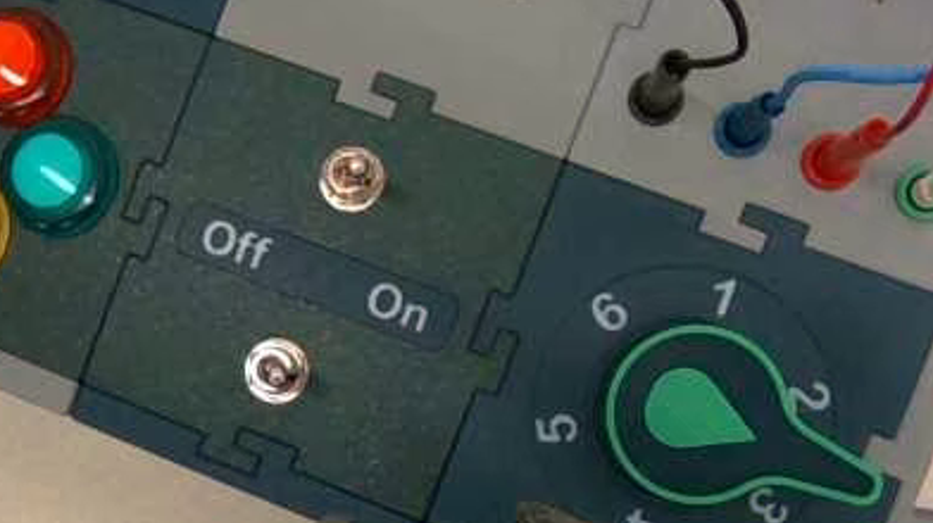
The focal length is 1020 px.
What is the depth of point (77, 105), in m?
0.277
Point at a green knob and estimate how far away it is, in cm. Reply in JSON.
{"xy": [722, 419], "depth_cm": 24.8}
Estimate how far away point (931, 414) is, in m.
0.250
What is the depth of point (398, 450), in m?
0.265
